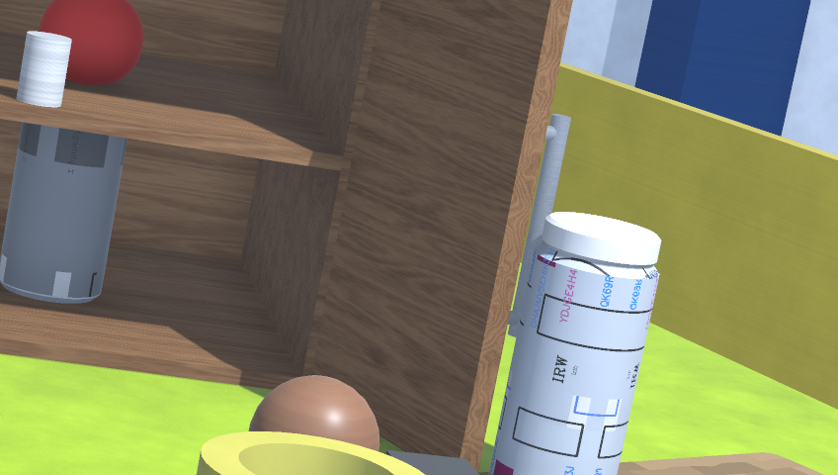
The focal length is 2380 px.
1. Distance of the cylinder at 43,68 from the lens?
1.36 m
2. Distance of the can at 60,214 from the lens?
1.47 m
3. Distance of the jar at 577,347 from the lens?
1.25 m
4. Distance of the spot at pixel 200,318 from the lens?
1.52 m
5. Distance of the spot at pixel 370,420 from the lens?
1.19 m
